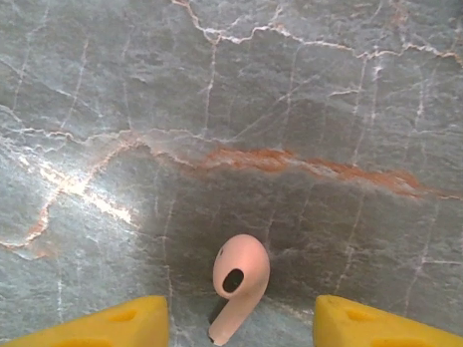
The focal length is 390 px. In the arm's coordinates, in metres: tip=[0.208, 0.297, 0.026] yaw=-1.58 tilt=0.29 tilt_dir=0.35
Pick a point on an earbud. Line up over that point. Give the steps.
Earbud: pixel (241, 264)
Spot straight below the gripper: (243, 300)
Offset right in the picture ≈ 0.000 m
Offset up in the picture ≈ 0.010 m
Picture right, in the arm's axes = (cos(yaw), sin(yaw)) = (cos(-1.58), sin(-1.58)) = (-0.009, -1.000)
Picture up, in the arm's axes = (-sin(yaw), cos(yaw)) = (1.000, -0.009)
Move = offset right · picture right + offset up · picture up = 0.000 · (-0.009, -1.000) + 0.010 · (1.000, -0.009) = (0.010, 0.000) m
Goal = tip + move = (0.208, 0.297) + (0.010, 0.000) = (0.218, 0.297) m
Length of the move = √(0.010² + 0.000²) = 0.010 m
Lined up before moving (within 0.02 m)? 0.010 < 0.02, so yes
